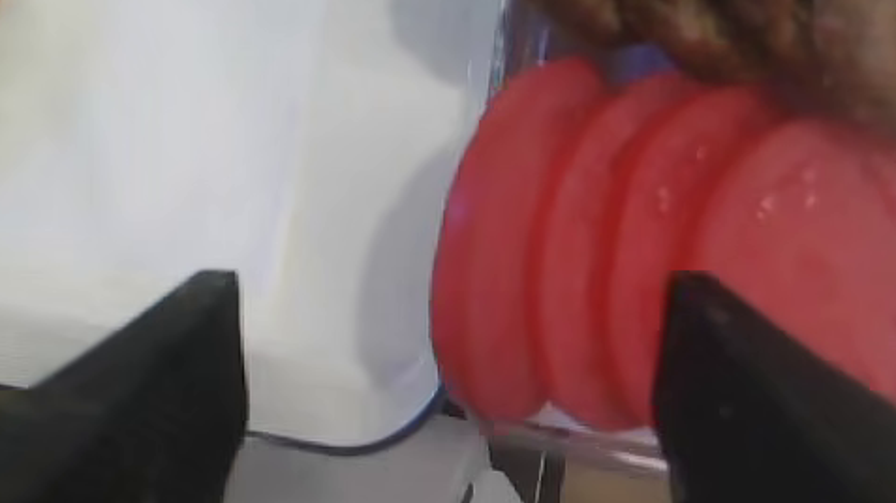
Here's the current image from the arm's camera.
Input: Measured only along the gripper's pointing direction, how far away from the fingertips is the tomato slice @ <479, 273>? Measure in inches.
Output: 1.8 inches
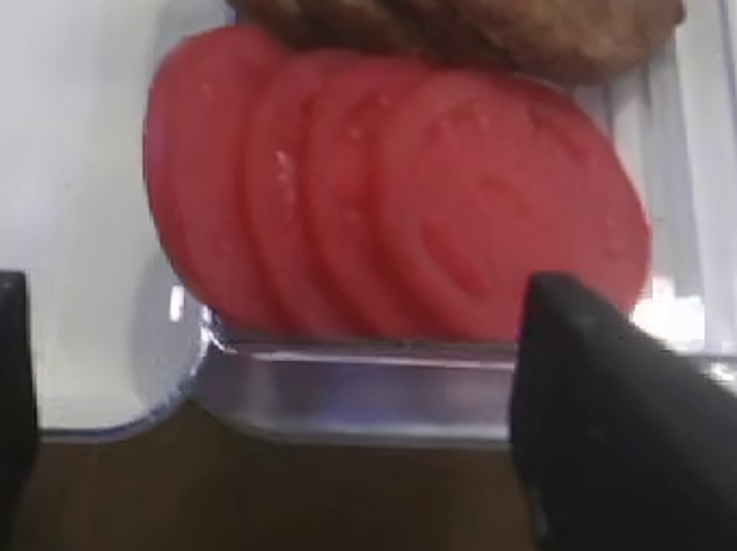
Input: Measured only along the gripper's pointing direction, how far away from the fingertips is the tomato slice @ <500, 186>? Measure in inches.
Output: 5.8 inches
